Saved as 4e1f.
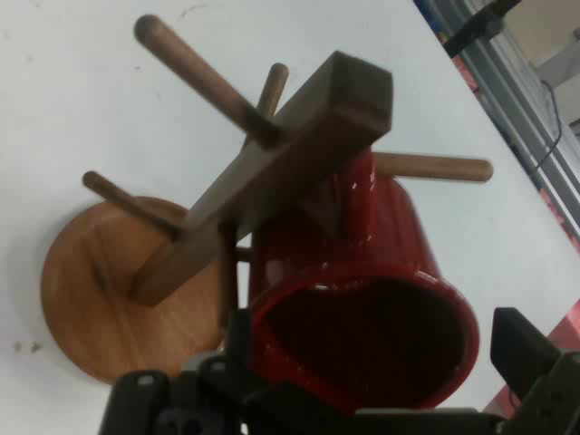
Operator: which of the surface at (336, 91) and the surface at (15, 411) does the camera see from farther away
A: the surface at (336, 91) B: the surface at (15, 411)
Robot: B
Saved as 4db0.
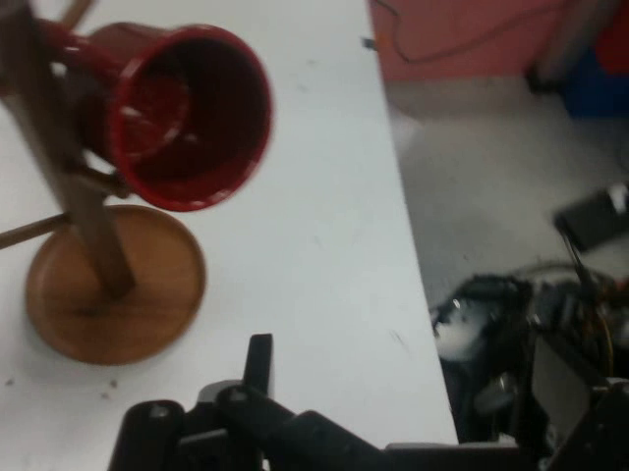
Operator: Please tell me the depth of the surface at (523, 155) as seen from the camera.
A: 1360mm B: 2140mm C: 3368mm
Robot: A
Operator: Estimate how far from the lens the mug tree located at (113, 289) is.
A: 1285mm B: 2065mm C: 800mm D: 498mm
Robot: D
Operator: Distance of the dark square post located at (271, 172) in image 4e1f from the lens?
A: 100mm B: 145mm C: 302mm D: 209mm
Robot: D
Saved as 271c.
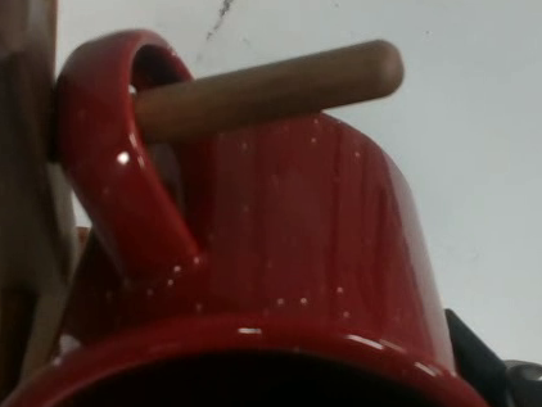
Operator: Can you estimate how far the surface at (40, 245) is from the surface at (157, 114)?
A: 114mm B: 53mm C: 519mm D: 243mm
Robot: B
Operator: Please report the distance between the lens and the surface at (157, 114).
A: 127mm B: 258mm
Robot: A
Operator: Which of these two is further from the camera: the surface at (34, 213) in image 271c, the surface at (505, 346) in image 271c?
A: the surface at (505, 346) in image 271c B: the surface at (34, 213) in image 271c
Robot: A
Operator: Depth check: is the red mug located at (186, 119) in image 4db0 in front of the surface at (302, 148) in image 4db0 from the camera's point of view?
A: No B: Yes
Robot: B
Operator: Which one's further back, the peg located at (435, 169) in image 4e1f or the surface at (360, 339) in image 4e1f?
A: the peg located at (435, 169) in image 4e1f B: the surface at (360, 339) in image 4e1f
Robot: B
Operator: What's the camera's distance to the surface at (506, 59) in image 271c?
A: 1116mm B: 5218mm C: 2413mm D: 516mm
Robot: D
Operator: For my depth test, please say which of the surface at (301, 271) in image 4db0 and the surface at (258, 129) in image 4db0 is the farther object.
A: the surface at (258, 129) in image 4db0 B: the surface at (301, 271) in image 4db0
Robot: B
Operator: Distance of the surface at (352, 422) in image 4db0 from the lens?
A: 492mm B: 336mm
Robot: A
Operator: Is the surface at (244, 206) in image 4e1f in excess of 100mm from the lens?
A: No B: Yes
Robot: B
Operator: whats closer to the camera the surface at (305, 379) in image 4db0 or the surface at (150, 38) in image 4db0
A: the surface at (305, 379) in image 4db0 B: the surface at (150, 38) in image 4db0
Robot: B
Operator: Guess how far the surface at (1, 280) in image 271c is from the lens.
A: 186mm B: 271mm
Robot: A
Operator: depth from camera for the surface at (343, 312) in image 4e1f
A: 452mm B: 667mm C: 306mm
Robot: C
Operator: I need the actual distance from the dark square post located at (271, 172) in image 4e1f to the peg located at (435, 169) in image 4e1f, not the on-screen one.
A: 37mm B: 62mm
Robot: B
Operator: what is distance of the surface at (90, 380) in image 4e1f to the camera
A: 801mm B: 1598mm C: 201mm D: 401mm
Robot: D
